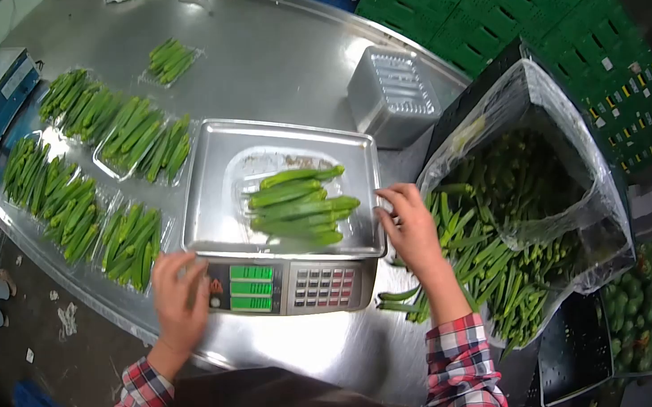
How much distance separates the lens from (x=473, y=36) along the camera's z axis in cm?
141.1

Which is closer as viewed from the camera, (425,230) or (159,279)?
(159,279)

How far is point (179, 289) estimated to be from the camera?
0.274 m

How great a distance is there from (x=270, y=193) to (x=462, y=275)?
1.602 ft

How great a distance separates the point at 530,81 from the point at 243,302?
62.5cm

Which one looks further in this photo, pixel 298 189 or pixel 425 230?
pixel 298 189

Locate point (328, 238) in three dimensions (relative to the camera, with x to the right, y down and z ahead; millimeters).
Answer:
(4, 55, 430)

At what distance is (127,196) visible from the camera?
466 millimetres

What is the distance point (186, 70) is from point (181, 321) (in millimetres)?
622

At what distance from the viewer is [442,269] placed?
0.336 m

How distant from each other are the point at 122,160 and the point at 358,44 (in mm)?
750

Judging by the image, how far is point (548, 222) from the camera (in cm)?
45.0

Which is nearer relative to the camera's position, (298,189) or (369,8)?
(298,189)

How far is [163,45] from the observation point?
0.567 m

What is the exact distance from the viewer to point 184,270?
0.291 meters

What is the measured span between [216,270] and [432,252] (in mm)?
327

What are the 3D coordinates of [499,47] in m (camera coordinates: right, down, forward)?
(1.220, -1.112, 1.409)

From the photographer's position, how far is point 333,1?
1751mm

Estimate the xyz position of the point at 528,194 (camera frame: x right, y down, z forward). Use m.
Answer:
(0.523, -0.031, 0.568)

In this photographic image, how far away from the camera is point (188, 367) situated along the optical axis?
1.211 feet

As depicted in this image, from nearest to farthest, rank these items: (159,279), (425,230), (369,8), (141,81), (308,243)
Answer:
(159,279) → (425,230) → (308,243) → (141,81) → (369,8)

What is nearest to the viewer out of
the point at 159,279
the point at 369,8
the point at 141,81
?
the point at 159,279

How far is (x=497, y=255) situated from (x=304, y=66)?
712 mm
